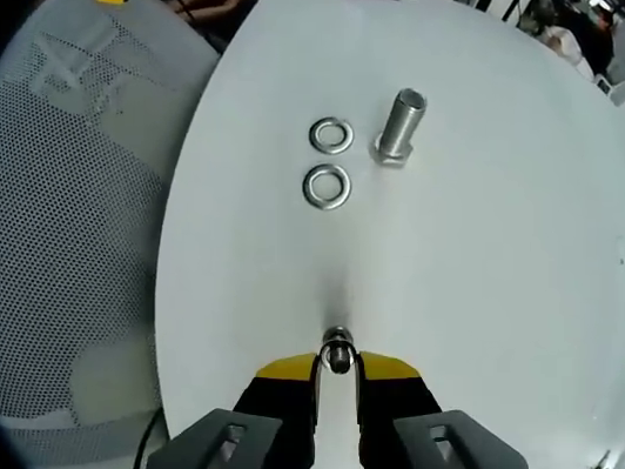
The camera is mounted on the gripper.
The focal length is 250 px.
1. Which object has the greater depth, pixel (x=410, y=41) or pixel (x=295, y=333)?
pixel (x=410, y=41)
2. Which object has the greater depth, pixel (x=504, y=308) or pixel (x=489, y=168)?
pixel (x=489, y=168)
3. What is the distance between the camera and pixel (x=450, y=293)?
approximately 6.3 in
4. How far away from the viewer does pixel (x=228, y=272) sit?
approximately 6.9 in
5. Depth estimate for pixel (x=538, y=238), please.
approximately 6.4 in
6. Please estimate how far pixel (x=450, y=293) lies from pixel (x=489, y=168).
approximately 4.8 in
